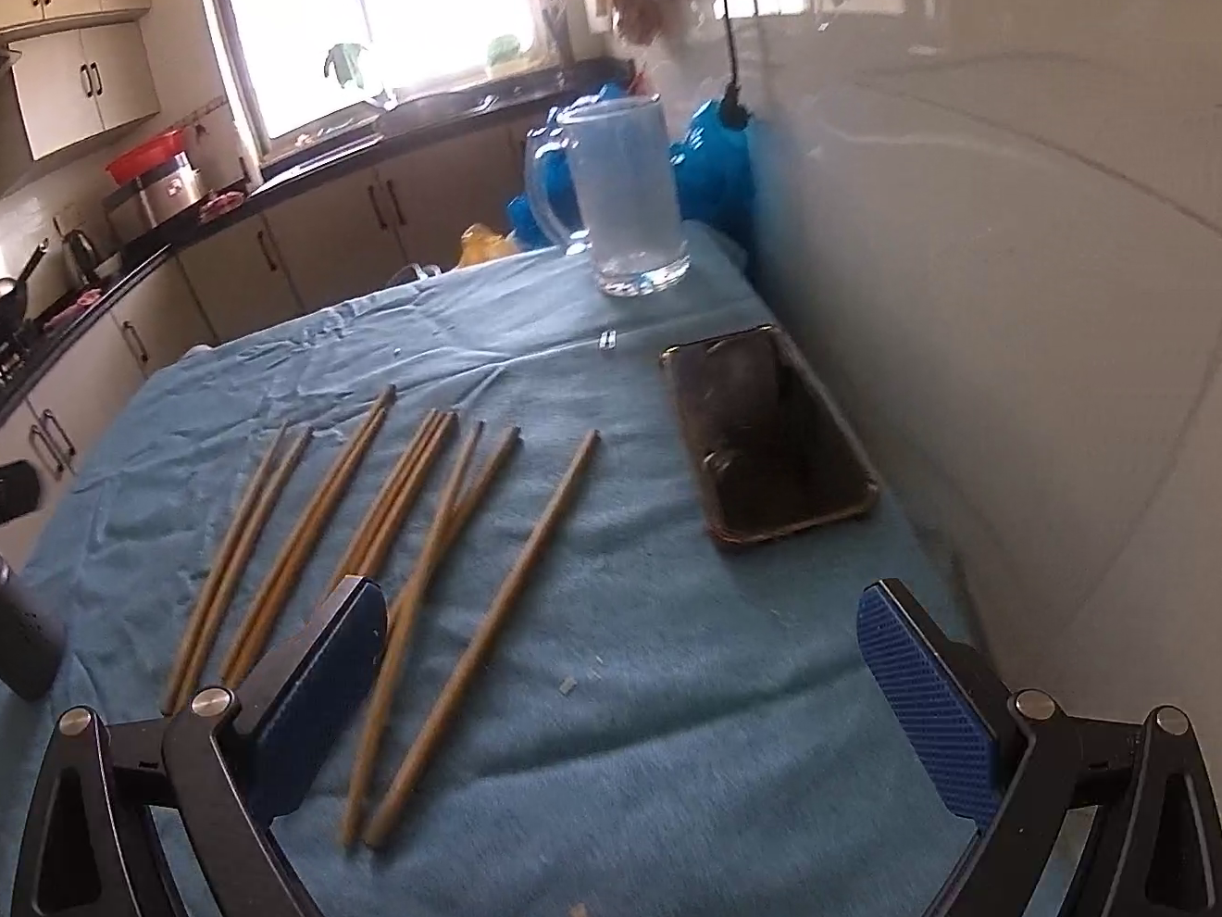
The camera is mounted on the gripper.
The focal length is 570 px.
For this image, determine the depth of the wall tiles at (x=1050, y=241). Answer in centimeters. 21.8 cm
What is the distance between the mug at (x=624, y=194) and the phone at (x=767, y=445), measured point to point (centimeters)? 23.9 cm
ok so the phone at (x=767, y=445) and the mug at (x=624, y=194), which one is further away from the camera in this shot the mug
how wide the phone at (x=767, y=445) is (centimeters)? 8.4 cm
